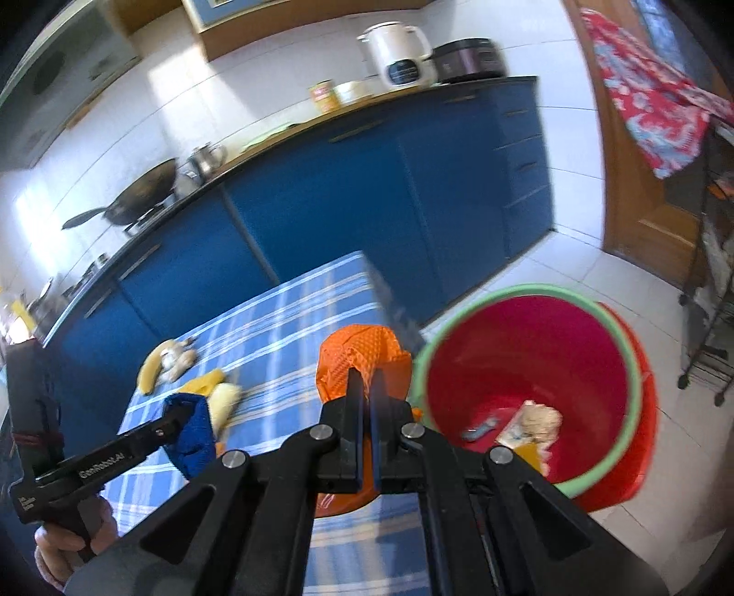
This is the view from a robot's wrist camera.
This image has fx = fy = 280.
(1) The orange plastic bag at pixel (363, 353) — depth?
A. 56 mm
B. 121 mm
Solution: B.
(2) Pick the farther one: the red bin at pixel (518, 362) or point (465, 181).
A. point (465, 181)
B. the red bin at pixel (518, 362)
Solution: A.
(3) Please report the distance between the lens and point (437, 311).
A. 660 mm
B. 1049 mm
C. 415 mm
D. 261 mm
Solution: B.
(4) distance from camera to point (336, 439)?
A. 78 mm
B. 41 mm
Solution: A.
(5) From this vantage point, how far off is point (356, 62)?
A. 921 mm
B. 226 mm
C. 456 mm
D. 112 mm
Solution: A.
